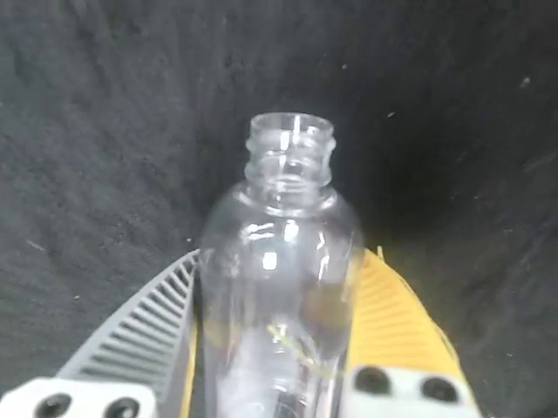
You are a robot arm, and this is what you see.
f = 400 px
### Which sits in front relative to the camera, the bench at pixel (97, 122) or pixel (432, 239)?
the bench at pixel (97, 122)

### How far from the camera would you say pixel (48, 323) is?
approximately 13.4 centimeters

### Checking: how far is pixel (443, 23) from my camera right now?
approximately 9.8 centimeters

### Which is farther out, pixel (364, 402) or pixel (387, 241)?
pixel (387, 241)

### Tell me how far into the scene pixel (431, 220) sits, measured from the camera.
approximately 12.3 centimeters

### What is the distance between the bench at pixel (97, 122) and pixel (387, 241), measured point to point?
approximately 9.2 centimeters

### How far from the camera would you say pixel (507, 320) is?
approximately 14.3 centimeters

